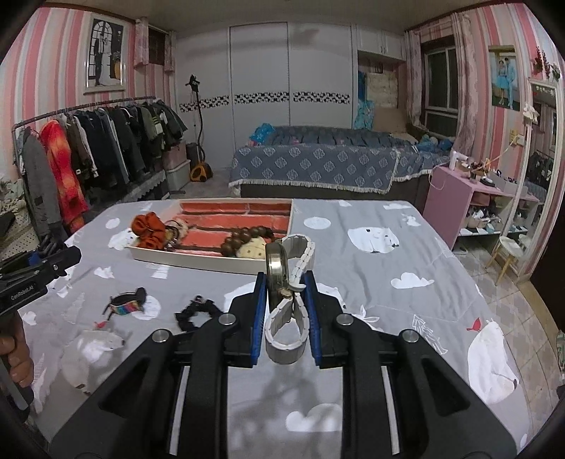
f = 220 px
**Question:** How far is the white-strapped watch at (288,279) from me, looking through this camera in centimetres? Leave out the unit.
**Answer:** 11.3

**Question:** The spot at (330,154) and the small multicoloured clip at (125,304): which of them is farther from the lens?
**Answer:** spot at (330,154)

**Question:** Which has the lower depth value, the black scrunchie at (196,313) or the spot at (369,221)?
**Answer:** black scrunchie at (196,313)

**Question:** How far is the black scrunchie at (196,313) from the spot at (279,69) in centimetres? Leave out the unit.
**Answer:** 357.7

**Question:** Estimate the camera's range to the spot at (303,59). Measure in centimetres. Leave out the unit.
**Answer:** 267.6

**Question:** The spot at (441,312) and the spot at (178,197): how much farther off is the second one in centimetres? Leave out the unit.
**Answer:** 237.6

